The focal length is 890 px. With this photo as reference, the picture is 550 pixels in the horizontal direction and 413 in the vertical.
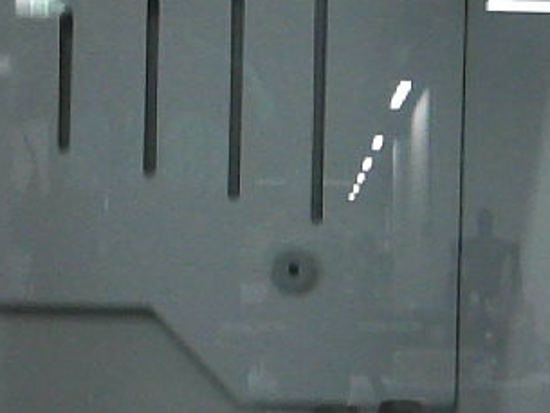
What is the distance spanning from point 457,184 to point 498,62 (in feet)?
0.522

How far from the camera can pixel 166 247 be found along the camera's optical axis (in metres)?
1.055

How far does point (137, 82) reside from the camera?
106.9 cm

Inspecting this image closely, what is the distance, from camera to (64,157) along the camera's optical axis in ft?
3.494

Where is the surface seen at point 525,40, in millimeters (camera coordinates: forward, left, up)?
(1068, -305, 203)

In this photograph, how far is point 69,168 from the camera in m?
1.064

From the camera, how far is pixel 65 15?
1075mm

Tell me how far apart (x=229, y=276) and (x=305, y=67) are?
0.265 m

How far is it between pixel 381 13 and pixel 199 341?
1.473 feet

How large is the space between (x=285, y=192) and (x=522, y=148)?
29.0 cm

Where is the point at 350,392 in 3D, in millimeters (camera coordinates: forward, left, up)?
(1048, -90, -223)

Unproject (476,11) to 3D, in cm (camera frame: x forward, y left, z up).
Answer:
(107.1, -24.5, 23.7)

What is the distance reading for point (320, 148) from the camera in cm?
106.1

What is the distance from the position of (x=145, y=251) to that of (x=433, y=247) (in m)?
0.341

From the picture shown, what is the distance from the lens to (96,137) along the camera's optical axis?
106.5cm

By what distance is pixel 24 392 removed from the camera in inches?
42.35

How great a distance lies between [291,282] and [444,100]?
0.288m

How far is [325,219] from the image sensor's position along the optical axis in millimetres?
1055
